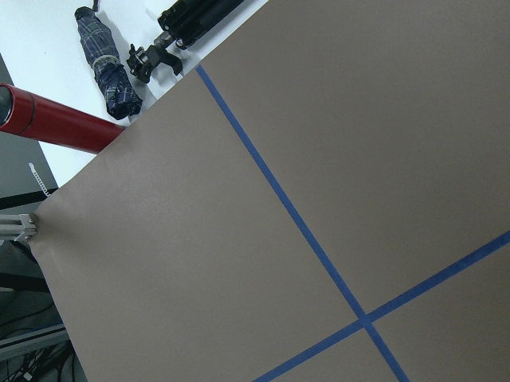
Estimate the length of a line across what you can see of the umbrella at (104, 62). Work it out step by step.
True span: about 5.5 cm
Edges: (91, 68), (119, 56)
Apparent span = sqrt((119 - 91)^2 + (68 - 56)^2) = 30 px
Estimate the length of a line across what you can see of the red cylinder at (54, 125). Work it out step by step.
True span: about 6.0 cm
Edges: (49, 142), (62, 104)
Apparent span = sqrt((62 - 49)^2 + (142 - 104)^2) = 40 px
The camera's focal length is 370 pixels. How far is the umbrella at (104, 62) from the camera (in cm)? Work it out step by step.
Distance from the camera = focal length * true span / apparent span = 370 * 5.5 / 30 = 67.8 cm
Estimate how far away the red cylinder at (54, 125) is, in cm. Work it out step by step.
Distance from the camera = focal length * true span / apparent span = 370 * 6.0 / 40 = 55.5 cm
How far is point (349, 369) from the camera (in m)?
0.42
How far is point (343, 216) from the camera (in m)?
0.44
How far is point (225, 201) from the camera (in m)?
0.50
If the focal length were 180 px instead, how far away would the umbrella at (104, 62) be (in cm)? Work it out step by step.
Distance from the camera = focal length * true span / apparent span = 180 * 5.5 / 30 = 33.0 cm
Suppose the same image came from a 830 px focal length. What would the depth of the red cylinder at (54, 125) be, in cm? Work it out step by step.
Distance from the camera = focal length * true span / apparent span = 830 * 6.0 / 40 = 124.5 cm
